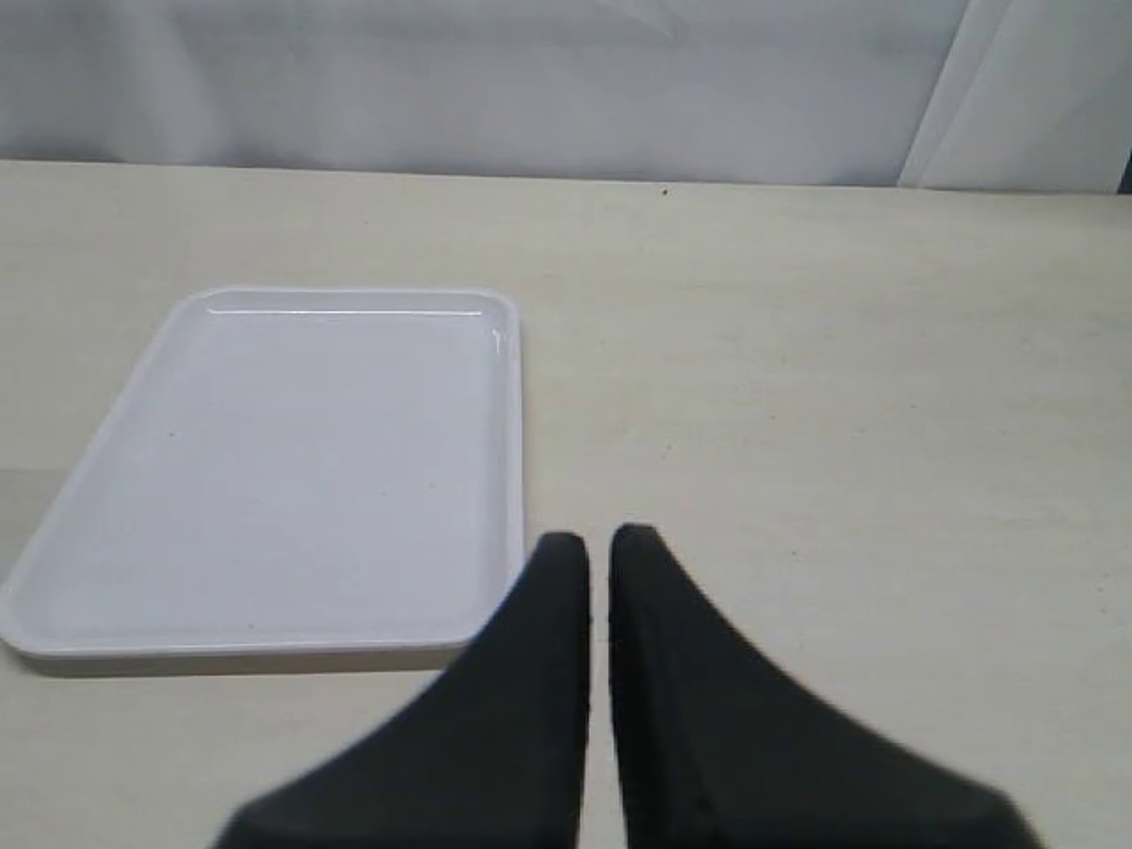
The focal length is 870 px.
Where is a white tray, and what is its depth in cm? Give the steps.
Pixel: (296, 481)
Endpoints: (71, 475), (520, 469)
Apparent size = sqrt((520 - 71)^2 + (475 - 469)^2) = 449 px
Actual size: about 19.8 cm
Distance = focal length * actual size / apparent size = 870 * 19.8 / 449 = 38.4 cm
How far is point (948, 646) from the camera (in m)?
0.347
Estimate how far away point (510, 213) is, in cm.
65.8
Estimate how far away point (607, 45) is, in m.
0.661
